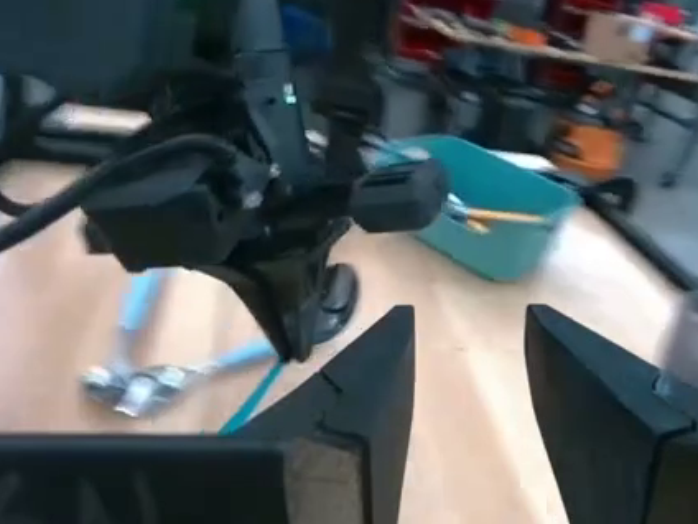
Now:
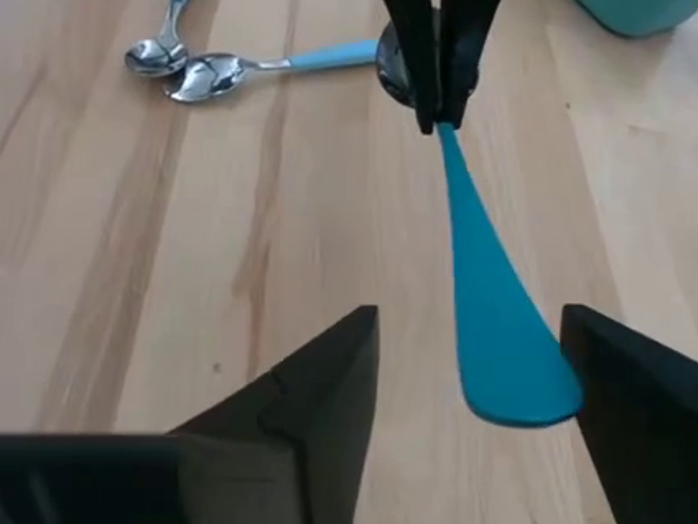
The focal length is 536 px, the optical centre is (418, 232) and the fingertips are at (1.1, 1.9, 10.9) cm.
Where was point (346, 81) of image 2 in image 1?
[257, 372]
